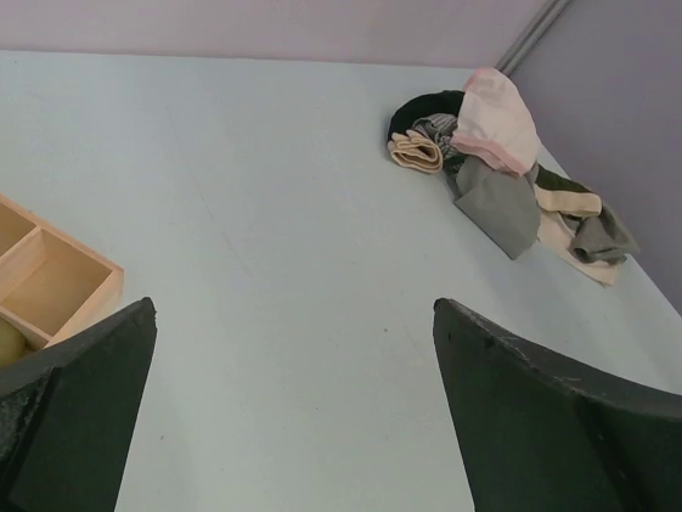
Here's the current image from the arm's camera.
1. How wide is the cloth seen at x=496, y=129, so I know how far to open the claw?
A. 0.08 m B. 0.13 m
B
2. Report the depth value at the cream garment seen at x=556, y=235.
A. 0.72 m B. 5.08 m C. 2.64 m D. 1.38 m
A
